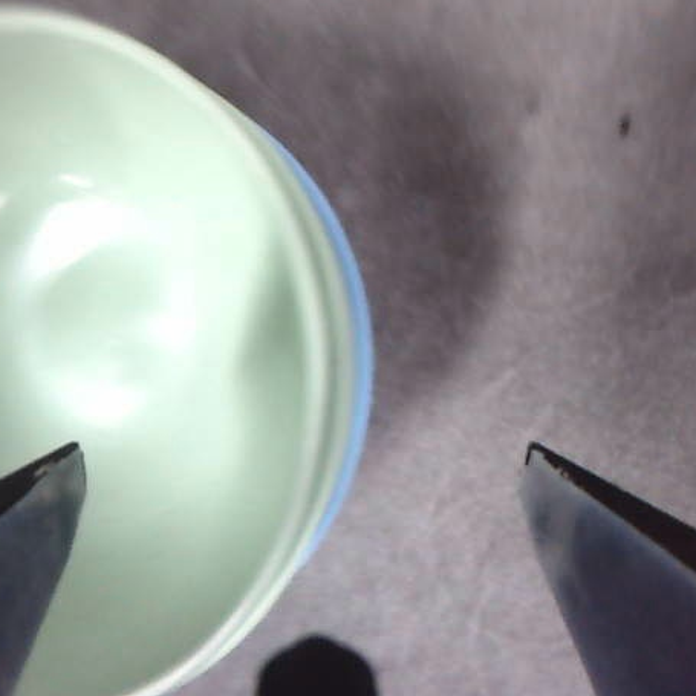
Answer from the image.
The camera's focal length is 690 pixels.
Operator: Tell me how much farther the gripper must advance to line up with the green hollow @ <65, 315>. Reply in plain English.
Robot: Along the gripper's pointing direction, the green hollow @ <65, 315> lies ahead of the fingertips by 3 inches.
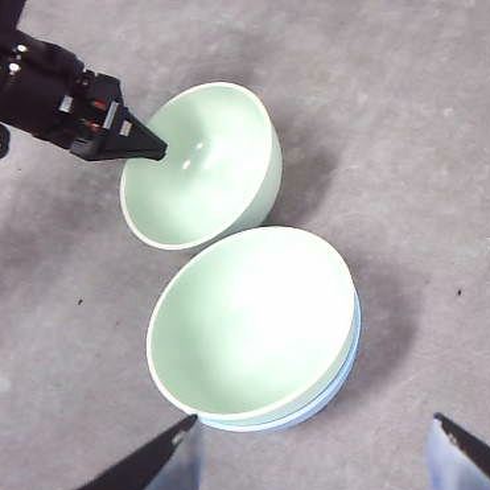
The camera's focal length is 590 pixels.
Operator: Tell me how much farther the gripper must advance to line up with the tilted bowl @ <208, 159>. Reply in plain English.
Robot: Along the gripper's pointing direction, the tilted bowl @ <208, 159> lies ahead of the fingertips by 16 inches.
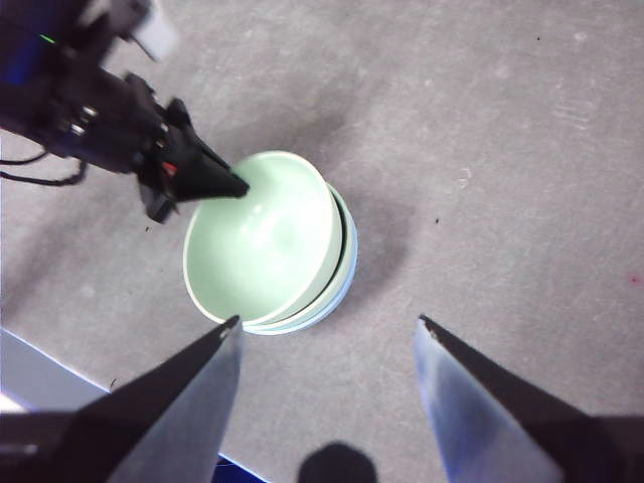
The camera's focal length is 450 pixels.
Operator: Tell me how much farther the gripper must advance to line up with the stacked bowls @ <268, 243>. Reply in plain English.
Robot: Along the gripper's pointing direction, the stacked bowls @ <268, 243> lies ahead of the fingertips by 11 inches.
